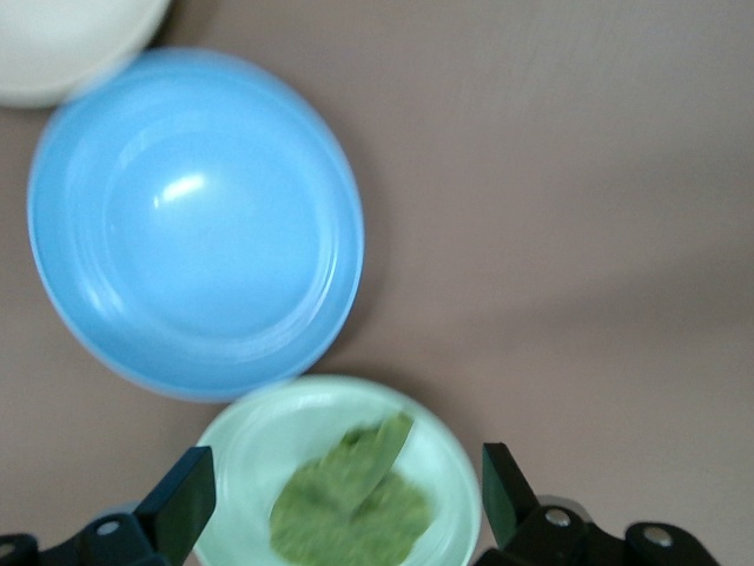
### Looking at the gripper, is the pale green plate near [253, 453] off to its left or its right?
Pretty sure it's left.

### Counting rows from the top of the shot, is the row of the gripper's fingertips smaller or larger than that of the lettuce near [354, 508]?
The row number is smaller for the gripper's fingertips.

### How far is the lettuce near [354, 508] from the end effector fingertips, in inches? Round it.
About 7 in.

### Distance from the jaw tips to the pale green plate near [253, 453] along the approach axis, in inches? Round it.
Looks like 5 in.

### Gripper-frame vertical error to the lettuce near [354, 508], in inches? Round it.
It's 4 in down.

